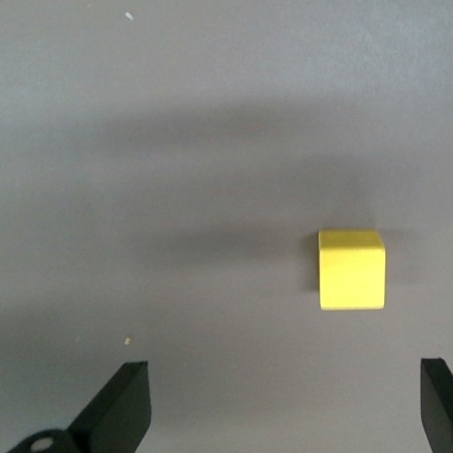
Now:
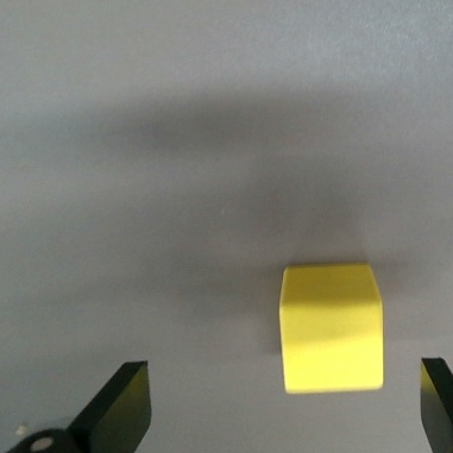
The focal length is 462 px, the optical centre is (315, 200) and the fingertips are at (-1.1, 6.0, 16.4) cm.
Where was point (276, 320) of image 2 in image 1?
[314, 262]
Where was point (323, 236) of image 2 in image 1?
[346, 208]
